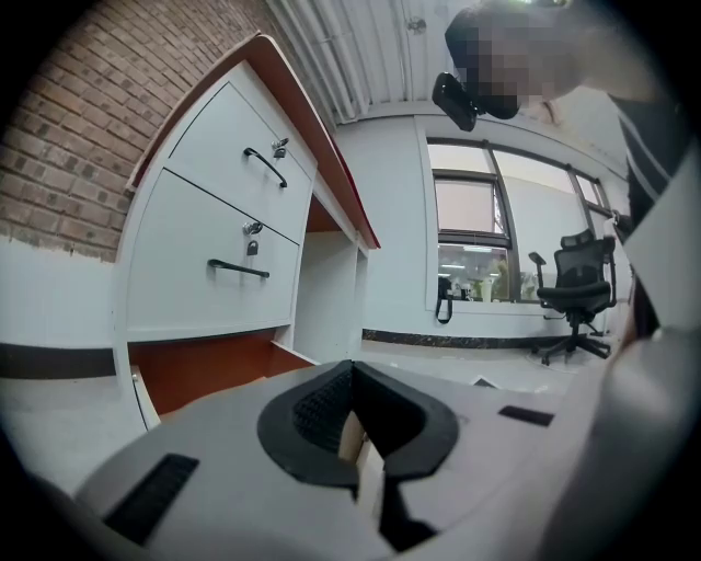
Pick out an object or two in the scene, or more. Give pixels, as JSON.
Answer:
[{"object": "office chair", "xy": [575, 289]}]

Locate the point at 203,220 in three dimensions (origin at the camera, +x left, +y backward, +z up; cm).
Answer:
(18.7, -16.6, 7.7)

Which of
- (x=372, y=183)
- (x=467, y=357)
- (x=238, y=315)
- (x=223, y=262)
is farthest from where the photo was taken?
(x=372, y=183)

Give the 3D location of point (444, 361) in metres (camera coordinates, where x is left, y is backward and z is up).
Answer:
(-0.781, -1.166, -0.657)

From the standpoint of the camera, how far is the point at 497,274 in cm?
139.2

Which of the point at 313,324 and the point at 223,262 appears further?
the point at 313,324

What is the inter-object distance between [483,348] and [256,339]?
1.59 meters

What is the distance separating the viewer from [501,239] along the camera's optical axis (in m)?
1.35

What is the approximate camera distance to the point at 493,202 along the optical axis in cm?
150.8

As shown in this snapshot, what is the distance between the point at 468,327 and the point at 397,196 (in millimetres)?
1325

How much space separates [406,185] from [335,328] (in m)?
1.47

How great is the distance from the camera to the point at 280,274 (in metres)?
0.33

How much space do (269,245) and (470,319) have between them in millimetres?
1477

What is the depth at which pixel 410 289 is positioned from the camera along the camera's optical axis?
4.328ft

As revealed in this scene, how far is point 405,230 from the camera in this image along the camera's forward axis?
139.7cm

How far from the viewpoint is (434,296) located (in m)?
1.26

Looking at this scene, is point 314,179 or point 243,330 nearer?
point 243,330

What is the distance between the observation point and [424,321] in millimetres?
1250
